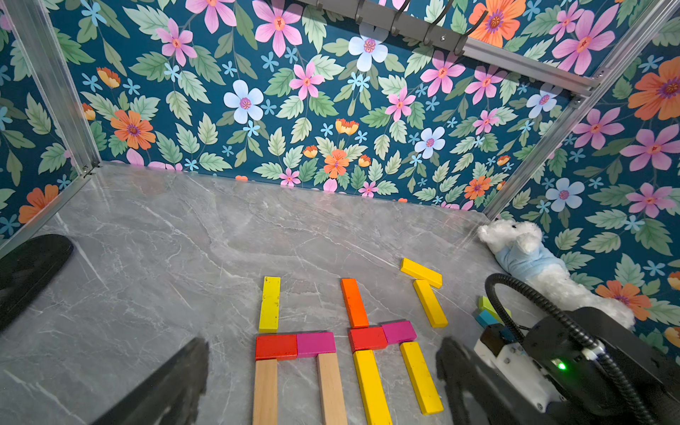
end effector tip to the pink block located at column 315, row 344 distance ... 12.1 inches
claw tip to the orange block located at column 357, row 316 distance ... 13.7 inches
distance, fingertips to the yellow-green block located at column 419, row 374 ... 14.3 inches
end effector to the red block located at column 277, row 347 axial ... 6.6 inches
the red block located at column 277, row 347 sideways correction ... Left 3.0 inches
